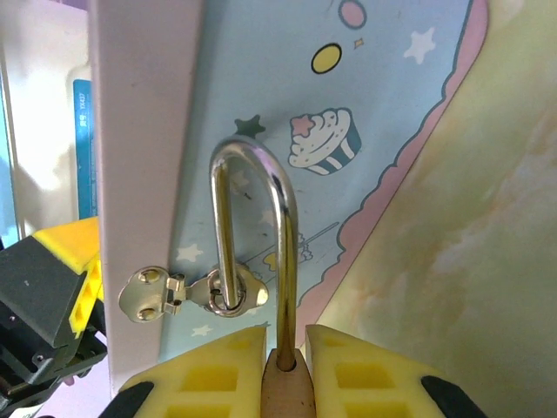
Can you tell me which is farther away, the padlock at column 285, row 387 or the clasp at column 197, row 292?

The clasp, I'd say.

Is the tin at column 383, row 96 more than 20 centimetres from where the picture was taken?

Nope

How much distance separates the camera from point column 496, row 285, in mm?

The depth is 69 millimetres.

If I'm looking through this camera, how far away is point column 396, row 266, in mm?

It's 95 millimetres away.

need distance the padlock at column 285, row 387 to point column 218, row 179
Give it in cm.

Roughly 5.2 centimetres in a straight line.

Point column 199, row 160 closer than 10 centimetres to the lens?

Yep

